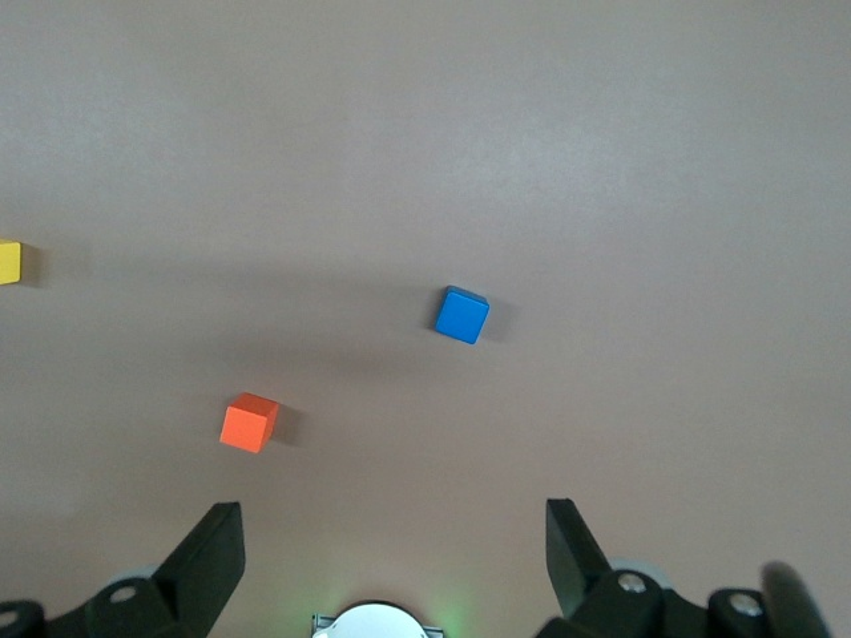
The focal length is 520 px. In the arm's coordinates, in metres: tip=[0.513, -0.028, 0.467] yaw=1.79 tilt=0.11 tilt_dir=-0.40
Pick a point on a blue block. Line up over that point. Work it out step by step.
Blue block: pixel (462, 315)
Going straight down, the gripper lands at: (439, 292)
Gap right in the picture ≈ 0.026 m
Gap up in the picture ≈ -0.020 m
Picture right, in the arm's axes = (cos(yaw), sin(yaw)) = (cos(1.79), sin(1.79)) = (-0.217, 0.976)
Picture up, in the arm's axes = (-sin(yaw), cos(yaw)) = (-0.976, -0.217)
Move = gap right × picture right + gap up × picture up = 0.026 × (-0.217, 0.976) + (-0.020) × (-0.976, -0.217) = (0.014, 0.030) m
Goal = tip + move = (0.513, -0.028) + (0.014, 0.030) = (0.527, 0.002) m
Length of the move = √(0.014² + 0.030²) = 0.033 m
Already lined up (within 0.02 m)? 0.033 ≥ 0.02, so no
